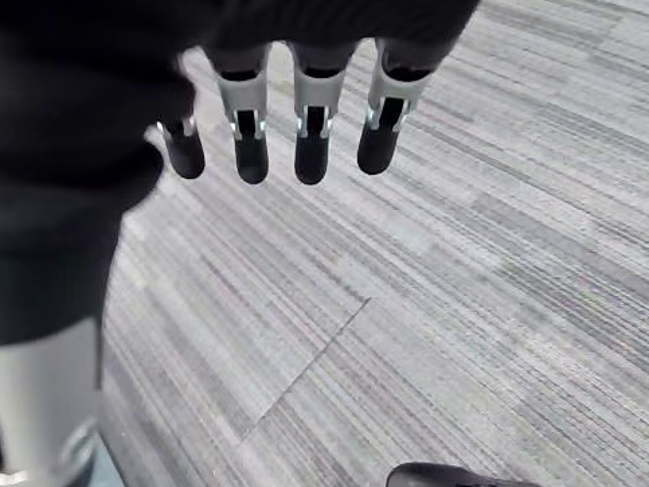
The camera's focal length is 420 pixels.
**Question:** Range to point (543, 218)? Roughly is fine.
**Answer:** 56 cm

**Question:** Okay, point (388, 57) versus point (42, 201): which one's closer to the camera?
**Answer:** Point (42, 201)

**Question:** whether point (122, 82) is farther from the viewer than point (372, 419)
Return a boolean.
**Answer:** False

**Question:** Straight-line distance, point (75, 346) to point (388, 57)? Roughly is fine.
**Answer:** 10 cm

